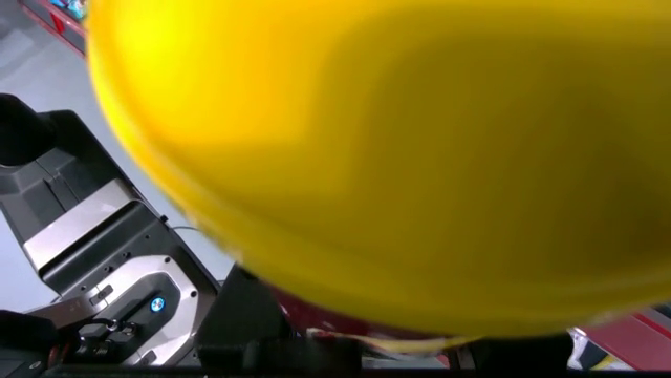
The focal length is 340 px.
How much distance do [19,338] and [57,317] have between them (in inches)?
2.53

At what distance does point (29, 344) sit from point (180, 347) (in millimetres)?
197

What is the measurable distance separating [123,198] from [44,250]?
0.123 m

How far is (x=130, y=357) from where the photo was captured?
555mm

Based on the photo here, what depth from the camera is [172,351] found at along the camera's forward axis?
1.885ft

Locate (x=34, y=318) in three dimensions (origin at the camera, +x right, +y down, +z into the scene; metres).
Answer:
(-0.410, 0.173, 0.474)

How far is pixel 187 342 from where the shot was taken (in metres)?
0.544

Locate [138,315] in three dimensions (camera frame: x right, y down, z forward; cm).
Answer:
(-32.3, 20.4, 57.2)

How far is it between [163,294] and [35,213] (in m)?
0.225

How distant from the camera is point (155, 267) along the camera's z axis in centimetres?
58.3

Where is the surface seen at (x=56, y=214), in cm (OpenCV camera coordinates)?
(-42.5, 3.5, 52.8)

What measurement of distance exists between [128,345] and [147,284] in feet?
0.321

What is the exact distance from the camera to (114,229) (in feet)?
1.812

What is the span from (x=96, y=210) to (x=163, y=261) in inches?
5.12

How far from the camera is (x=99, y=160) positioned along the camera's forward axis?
564 mm

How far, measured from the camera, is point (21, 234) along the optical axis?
0.511 m

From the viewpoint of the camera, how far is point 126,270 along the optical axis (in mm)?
568

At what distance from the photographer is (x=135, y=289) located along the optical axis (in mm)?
572
